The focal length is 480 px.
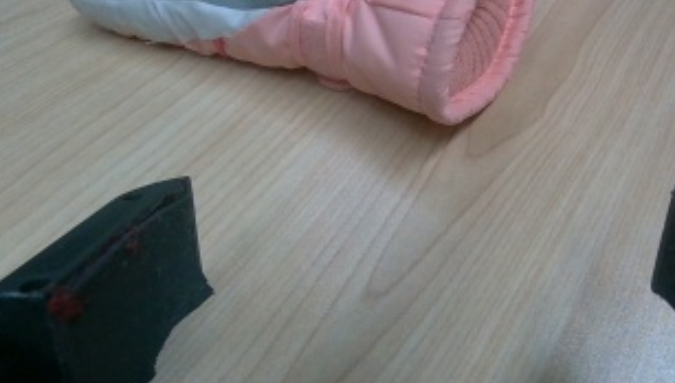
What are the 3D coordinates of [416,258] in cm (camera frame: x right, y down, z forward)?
(2.3, 1.9, 13.5)

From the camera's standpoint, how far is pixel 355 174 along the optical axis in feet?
0.513

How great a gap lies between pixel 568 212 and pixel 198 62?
0.154 metres

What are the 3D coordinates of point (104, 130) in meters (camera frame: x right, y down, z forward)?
(-0.085, -0.022, 0.183)

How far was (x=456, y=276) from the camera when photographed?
130 millimetres

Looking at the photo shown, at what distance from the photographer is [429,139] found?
6.38 inches

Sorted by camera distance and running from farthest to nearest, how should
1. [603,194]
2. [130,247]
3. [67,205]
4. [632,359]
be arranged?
[67,205] > [603,194] > [632,359] > [130,247]

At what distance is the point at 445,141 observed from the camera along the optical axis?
16.1 cm

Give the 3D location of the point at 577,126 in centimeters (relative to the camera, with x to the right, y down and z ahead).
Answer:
(8.3, -2.3, 15.8)

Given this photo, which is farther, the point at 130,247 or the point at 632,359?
the point at 632,359

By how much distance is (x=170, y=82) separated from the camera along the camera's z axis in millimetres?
197

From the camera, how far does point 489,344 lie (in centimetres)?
11.8

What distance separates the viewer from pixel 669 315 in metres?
0.116

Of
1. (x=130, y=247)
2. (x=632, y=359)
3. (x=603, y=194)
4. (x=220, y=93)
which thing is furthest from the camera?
(x=220, y=93)

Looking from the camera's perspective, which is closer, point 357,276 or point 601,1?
point 357,276

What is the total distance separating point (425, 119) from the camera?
0.168 m

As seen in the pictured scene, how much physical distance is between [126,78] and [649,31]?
0.216 meters

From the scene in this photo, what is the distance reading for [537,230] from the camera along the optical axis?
0.446ft

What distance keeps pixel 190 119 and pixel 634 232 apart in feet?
0.505

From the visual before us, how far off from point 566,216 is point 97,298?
12.3 centimetres

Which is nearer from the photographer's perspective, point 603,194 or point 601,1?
point 603,194

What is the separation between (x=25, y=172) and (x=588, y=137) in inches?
7.63

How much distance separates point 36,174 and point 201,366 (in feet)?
0.320
